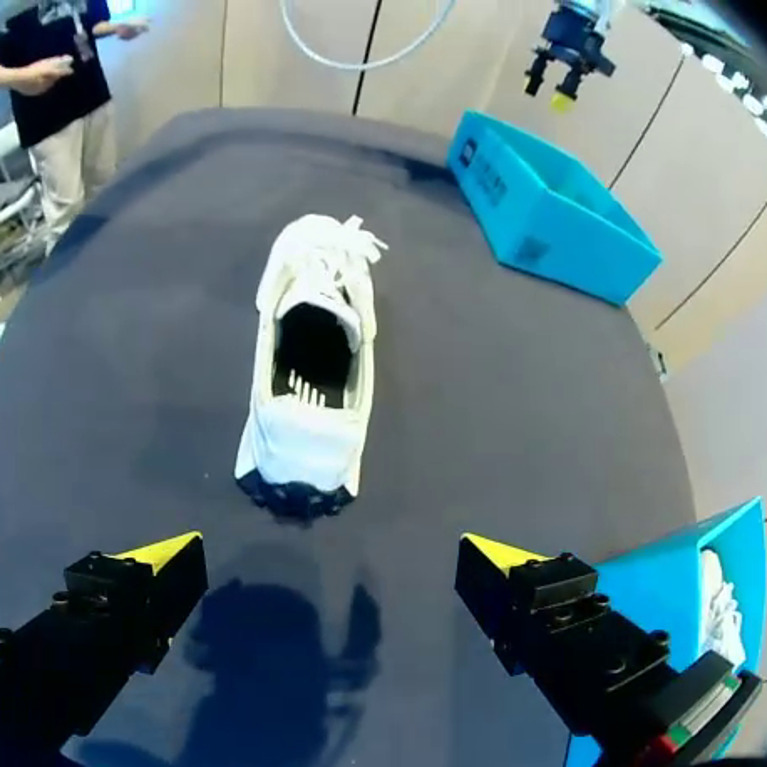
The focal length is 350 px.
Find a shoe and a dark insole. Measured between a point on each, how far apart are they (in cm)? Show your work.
Shoe: at (312, 386), depth: about 26.1 cm
Dark insole: at (312, 339), depth: about 27.0 cm
Gap across the image: about 3.7 cm
Depth gap = 27.0 - 26.1 = 0.9 cm
Total distance = sqrt(gap across the image^2 + depth gap^2) = sqrt(3.7^2 + 0.9^2) = 3.8 cm
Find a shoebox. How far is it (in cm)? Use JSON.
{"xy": [553, 225], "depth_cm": 35.6}
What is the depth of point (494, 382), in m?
0.337
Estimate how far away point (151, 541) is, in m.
0.226
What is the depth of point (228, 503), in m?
0.249
